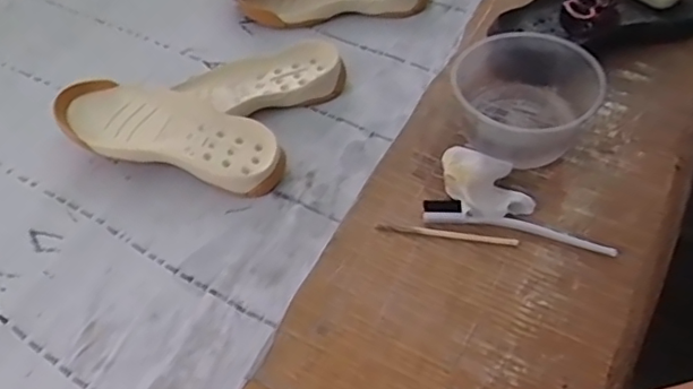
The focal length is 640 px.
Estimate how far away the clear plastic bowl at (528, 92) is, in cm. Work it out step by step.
Opposite edges: (451, 84), (607, 84)
True size parallel to the image plane ≈ 15.0 cm
Size in the image = 607 − 451 = 156 px
Depth = focal length × true size ÷ size in the image = 640 × 15.0 ÷ 156 = 61.5 cm
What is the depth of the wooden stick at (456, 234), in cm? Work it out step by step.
Opposite edges: (376, 225), (518, 244)
True size parallel to the image plane ≈ 13.0 cm
Size in the image = √((518 − 376)² + (244 − 225)²) = 143 px
Depth = focal length × true size ÷ size in the image = 640 × 13.0 ÷ 143 = 58.2 cm
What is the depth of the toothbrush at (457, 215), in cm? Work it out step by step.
Opposite edges: (422, 213), (615, 248)
True size parallel to the image plane ≈ 17.6 cm
Size in the image = √((615 − 422)² + (248 − 213)²) = 196 px
Depth = focal length × true size ÷ size in the image = 640 × 17.6 ÷ 196 = 57.5 cm
